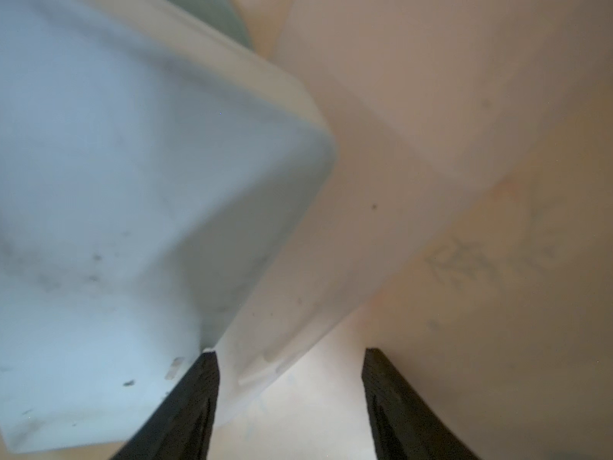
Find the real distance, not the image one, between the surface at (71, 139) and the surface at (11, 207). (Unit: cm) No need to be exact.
About 2 cm.

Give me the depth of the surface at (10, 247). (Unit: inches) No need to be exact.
About 2 in.

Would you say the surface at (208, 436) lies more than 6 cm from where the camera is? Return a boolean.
True

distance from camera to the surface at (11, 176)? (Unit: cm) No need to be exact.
About 5 cm.

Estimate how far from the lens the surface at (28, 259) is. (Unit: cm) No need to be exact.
About 6 cm.

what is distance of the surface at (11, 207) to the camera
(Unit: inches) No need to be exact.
About 2 in.

